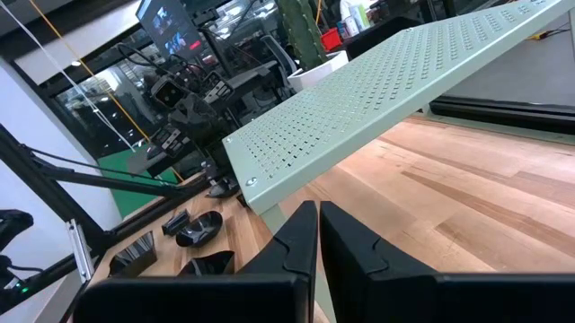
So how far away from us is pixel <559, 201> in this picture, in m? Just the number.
0.259
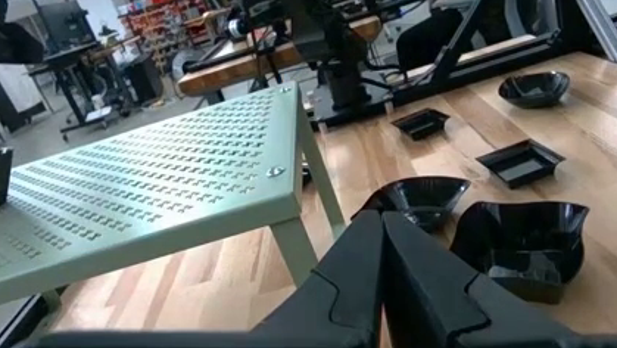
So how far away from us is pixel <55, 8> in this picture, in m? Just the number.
4.112
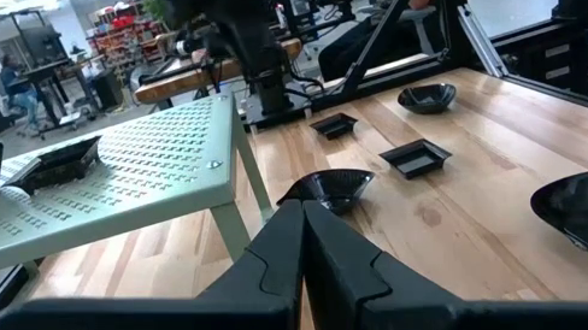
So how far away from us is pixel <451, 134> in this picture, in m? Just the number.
0.567
